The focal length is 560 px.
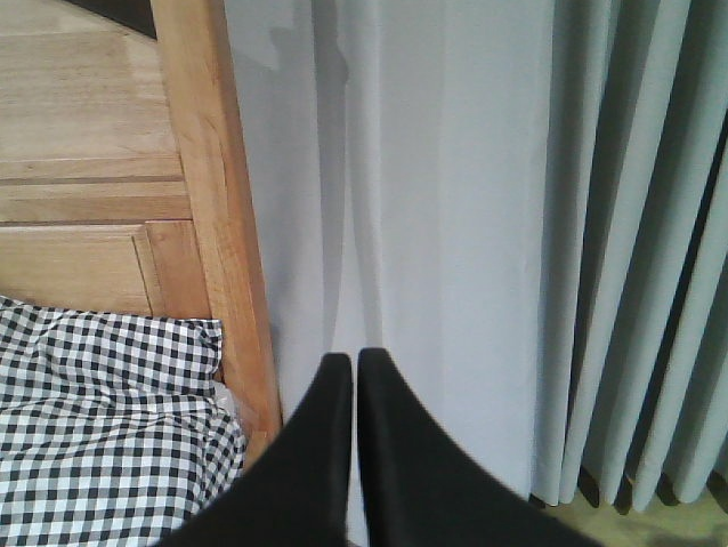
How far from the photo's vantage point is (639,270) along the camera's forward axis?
95.7cm

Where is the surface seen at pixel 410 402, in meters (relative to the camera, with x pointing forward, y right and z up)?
(0.094, 0.008, -0.021)

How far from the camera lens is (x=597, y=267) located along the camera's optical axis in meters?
0.92

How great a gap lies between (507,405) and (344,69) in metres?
0.56

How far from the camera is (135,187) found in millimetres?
693

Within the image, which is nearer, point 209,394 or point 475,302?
point 209,394

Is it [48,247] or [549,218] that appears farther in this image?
[549,218]

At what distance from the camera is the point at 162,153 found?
2.196ft

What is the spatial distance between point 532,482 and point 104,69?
104.1 centimetres

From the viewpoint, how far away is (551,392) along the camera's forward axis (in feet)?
3.39

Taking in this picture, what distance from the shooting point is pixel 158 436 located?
64.7cm

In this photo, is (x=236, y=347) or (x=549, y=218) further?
(x=549, y=218)

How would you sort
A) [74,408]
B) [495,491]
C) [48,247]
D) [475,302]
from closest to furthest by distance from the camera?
[495,491] → [74,408] → [48,247] → [475,302]

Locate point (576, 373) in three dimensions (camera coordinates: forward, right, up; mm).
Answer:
(1020, 374, -176)

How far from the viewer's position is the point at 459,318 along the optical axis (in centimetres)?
84.7

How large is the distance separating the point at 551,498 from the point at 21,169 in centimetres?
108.2

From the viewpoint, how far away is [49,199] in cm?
70.5

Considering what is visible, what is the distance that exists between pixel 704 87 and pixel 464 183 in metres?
0.35

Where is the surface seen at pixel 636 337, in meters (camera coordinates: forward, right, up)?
(0.995, 0.466, -0.109)

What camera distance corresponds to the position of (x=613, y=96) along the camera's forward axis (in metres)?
0.82

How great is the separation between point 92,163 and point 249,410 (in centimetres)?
40.0

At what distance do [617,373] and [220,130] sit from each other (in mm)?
824

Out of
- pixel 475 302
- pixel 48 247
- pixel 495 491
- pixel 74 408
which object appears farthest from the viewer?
pixel 475 302
